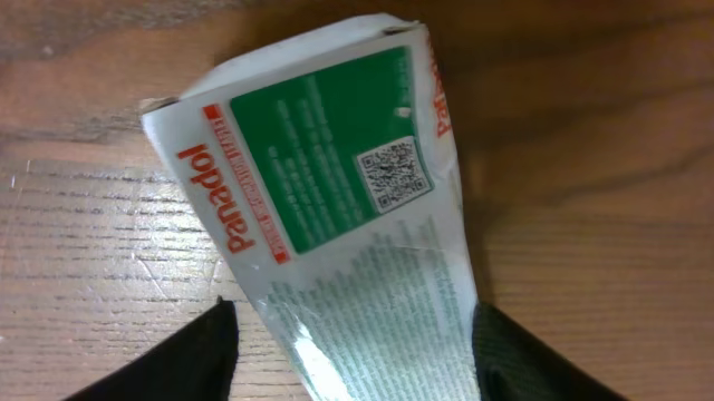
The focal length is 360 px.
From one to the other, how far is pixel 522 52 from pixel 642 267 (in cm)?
8.7

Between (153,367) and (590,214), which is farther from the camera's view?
(590,214)

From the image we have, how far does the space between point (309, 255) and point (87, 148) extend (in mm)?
66

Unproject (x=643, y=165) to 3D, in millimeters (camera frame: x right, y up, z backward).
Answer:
(85, 10, -106)

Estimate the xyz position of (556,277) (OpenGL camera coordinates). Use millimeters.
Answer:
(68, -26, -120)

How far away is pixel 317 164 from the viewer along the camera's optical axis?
0.230 ft

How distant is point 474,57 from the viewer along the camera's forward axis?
0.090 metres

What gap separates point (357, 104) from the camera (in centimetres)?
6.7

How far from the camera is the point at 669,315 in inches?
5.16

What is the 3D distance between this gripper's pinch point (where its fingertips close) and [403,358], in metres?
0.014

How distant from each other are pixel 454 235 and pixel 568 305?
7.4 cm

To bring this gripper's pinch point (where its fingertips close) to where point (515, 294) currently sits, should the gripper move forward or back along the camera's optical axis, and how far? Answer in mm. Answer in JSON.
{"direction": "forward", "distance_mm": 27}

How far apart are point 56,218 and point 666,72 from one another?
0.558 ft

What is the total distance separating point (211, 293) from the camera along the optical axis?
11.2 cm

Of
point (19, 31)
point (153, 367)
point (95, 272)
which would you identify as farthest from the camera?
point (95, 272)

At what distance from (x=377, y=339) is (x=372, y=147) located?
0.151ft

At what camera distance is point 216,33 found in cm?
8.4

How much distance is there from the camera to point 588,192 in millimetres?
108

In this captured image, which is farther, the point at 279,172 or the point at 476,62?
the point at 476,62

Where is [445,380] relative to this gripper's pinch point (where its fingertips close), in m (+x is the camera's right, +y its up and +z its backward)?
(0.025, -0.014, -0.003)

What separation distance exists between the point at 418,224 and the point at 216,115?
1.80 inches

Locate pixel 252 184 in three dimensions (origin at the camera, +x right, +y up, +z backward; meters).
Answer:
(-0.019, 0.003, -0.069)

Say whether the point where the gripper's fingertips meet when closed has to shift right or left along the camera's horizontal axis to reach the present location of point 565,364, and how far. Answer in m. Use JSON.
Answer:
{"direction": "right", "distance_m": 0.037}

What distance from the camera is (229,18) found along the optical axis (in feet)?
0.272

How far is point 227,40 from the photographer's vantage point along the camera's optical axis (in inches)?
3.34

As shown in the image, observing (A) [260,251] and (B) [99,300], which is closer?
(A) [260,251]

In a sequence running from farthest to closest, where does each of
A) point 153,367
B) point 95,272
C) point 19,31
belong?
point 95,272 > point 19,31 > point 153,367
